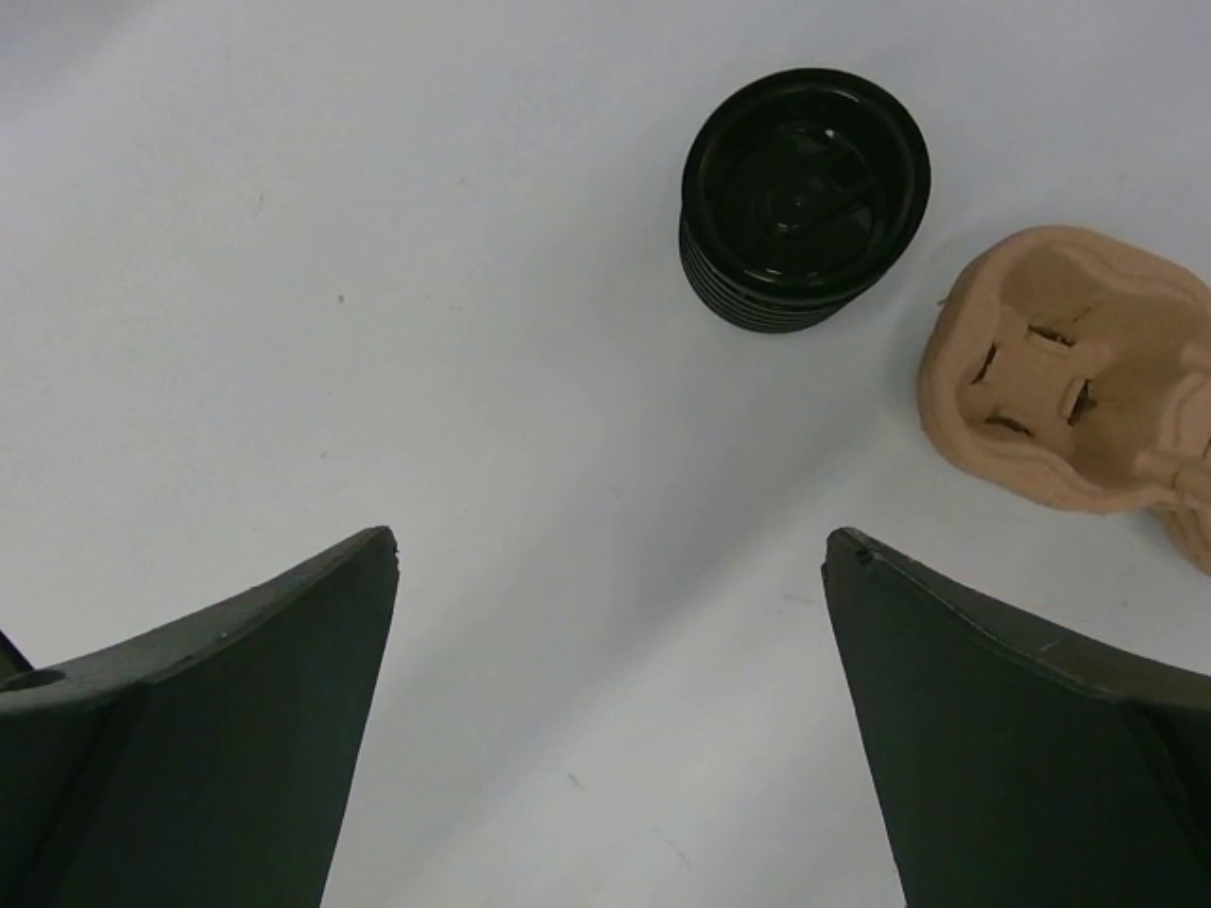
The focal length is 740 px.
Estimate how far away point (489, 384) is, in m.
0.366
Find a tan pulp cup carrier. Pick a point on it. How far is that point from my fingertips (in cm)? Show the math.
Where the fingertips would meet: at (608, 543), depth ≈ 14.9 cm
Tan pulp cup carrier: at (1070, 369), depth ≈ 32.7 cm
Forward = object depth - fingertip depth = 32.7 - 14.9 = 17.8 cm
Right of the fingertips ≈ 20.4 cm
Down from the fingertips ≈ -5.7 cm
Distance = √(forward² + right² + down²) = √(17.8² + 20.4² + (-5.7)²) = 27.7 cm
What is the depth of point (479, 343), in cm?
36.8
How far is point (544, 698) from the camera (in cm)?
35.6
